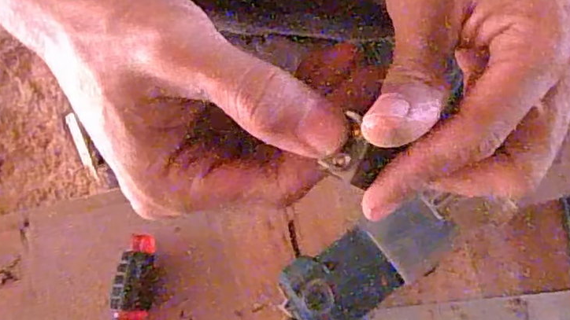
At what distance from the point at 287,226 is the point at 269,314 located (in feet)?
0.274

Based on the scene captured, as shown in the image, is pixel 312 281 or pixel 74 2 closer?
pixel 74 2

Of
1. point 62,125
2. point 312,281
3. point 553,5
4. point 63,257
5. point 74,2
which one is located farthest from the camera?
point 62,125

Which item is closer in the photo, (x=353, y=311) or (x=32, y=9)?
(x=32, y=9)

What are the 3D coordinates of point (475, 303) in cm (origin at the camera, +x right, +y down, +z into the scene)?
(17.9, 13.4, 49.7)

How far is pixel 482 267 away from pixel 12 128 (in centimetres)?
135.9

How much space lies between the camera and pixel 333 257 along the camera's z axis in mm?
451

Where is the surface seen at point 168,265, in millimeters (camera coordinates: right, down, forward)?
(-107, 99, 523)

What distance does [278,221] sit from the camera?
53.2 cm

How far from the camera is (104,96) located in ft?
0.604

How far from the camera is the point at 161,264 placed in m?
0.522

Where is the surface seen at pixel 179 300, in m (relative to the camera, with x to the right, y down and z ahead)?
(-0.096, 0.130, 0.517)

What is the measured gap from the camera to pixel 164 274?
20.48 inches

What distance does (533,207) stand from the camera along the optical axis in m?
0.504

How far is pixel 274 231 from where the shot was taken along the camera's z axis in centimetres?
53.1

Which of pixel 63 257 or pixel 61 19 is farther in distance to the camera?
pixel 63 257

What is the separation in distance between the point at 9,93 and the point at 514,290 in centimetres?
144.1

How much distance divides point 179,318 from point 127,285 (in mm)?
56

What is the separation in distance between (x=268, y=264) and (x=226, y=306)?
2.14 inches

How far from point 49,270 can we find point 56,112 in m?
0.992

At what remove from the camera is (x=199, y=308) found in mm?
517

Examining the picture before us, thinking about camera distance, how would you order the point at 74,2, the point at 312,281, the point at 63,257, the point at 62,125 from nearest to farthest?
the point at 74,2 → the point at 312,281 → the point at 63,257 → the point at 62,125

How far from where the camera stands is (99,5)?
0.190 meters
